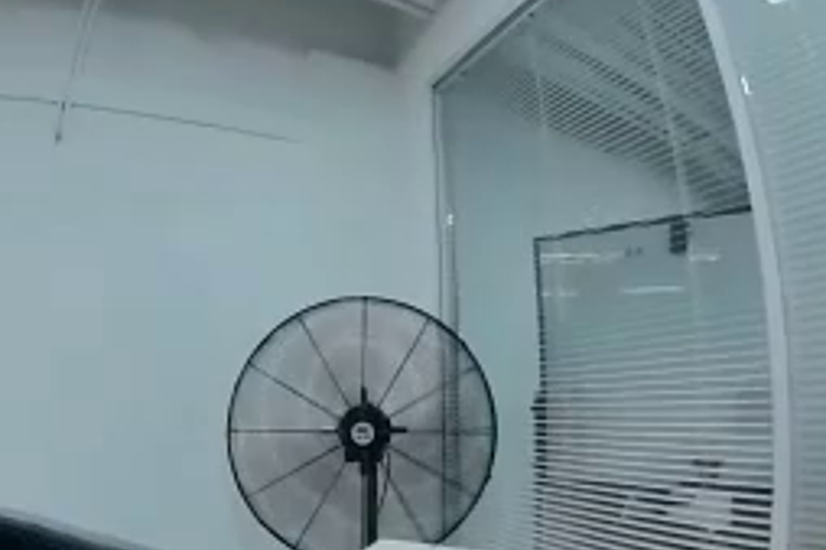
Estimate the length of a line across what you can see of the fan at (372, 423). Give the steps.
True span ≈ 75.1 cm
Opposite edges: (232, 451), (491, 401)
Span in pixels = √((491 - 232)² + (451 - 401)²) = 264 px
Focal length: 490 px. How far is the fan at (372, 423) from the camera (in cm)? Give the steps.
Depth = focal length · true span / span in pixels = 490 · 75.1 / 264 = 139.4 cm
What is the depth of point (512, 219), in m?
1.461
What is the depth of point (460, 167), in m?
1.707
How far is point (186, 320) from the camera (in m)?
1.610
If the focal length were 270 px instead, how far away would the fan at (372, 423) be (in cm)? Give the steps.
Depth = focal length · true span / span in pixels = 270 · 75.1 / 264 = 76.8 cm
